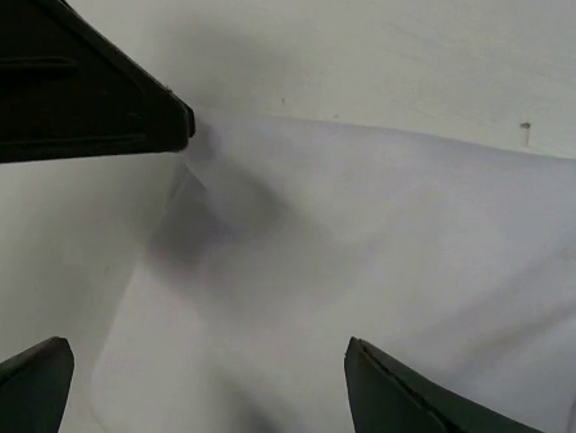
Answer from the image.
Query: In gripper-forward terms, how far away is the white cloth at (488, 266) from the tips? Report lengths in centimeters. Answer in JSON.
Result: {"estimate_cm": 5.7}
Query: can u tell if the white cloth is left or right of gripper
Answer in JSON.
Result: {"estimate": "right"}
